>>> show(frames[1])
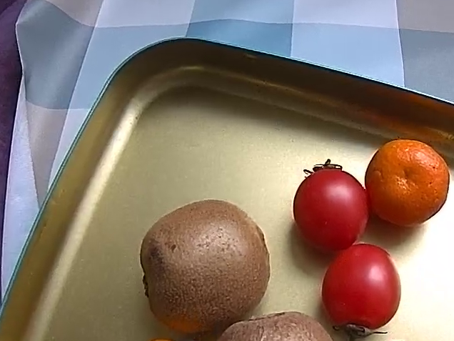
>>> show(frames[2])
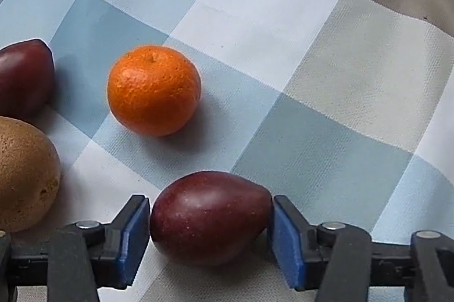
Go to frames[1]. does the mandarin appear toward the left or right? Right.
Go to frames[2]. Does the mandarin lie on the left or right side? Left.
